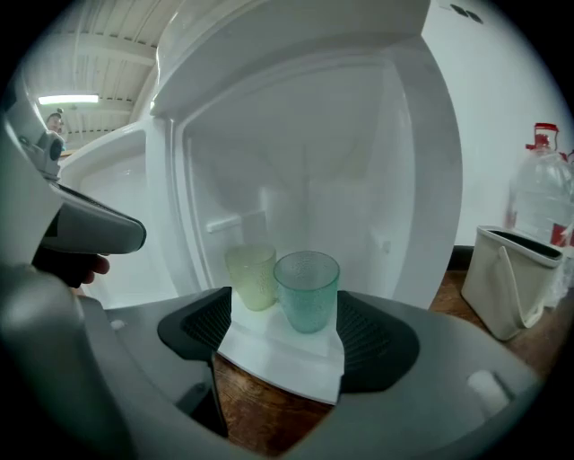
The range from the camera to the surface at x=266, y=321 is eight inches.
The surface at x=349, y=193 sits nine inches from the camera.
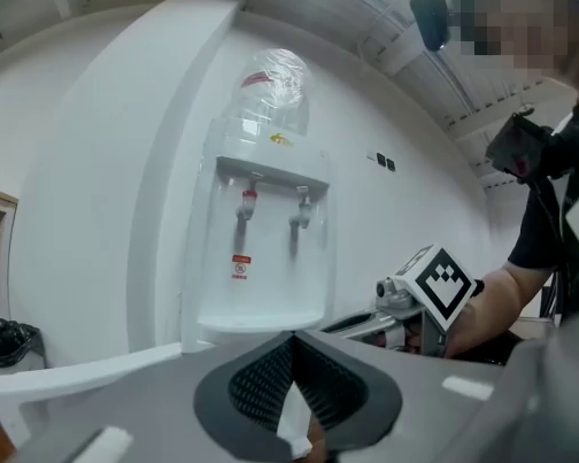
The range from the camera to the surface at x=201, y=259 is ten inches.
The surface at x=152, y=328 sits eighteen inches from the camera.
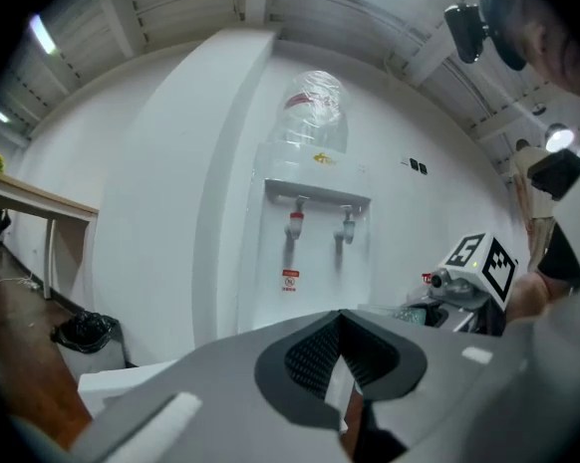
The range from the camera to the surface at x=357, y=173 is thirteen inches.
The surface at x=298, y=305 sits twelve inches from the camera.
